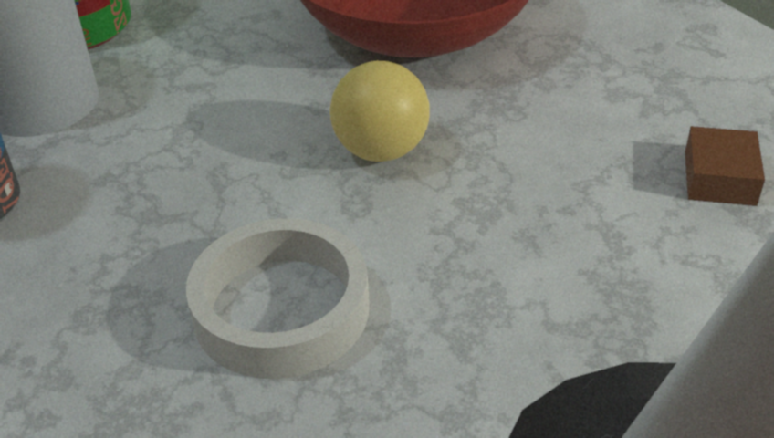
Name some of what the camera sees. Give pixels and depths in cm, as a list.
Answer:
- ball (380, 110): 58.4 cm

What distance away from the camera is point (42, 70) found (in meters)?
0.632

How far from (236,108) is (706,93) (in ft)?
1.058

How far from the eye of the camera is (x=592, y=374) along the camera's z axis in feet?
1.015

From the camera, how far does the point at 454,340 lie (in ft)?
1.685

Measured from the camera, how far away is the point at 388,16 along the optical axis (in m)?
0.753

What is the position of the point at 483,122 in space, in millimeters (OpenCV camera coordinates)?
(64, -64, 655)

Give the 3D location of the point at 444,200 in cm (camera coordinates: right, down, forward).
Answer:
(3.5, -1.1, 59.7)

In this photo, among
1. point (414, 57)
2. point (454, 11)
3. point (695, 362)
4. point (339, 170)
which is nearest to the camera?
point (695, 362)

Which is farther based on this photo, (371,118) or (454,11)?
(454,11)

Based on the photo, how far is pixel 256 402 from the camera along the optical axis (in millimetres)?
487

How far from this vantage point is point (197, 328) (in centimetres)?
50.4

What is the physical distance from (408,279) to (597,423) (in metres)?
0.259

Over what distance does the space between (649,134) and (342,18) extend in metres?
0.216

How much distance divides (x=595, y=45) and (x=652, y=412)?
50.2cm

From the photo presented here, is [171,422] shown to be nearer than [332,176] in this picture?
Yes

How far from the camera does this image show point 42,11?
2.007ft

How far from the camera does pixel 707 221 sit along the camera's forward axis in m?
0.576
